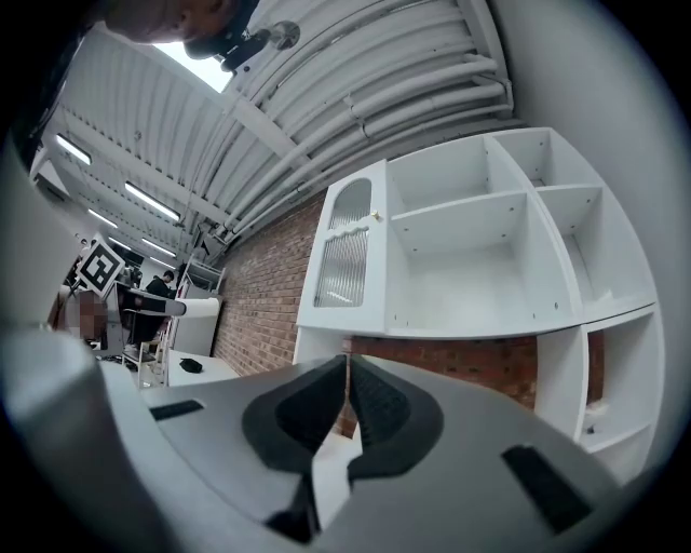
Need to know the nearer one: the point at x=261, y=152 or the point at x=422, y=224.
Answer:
The point at x=422, y=224.
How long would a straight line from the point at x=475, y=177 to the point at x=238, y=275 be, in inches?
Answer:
106.5 inches.
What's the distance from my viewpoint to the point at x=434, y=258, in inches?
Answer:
23.5 inches.
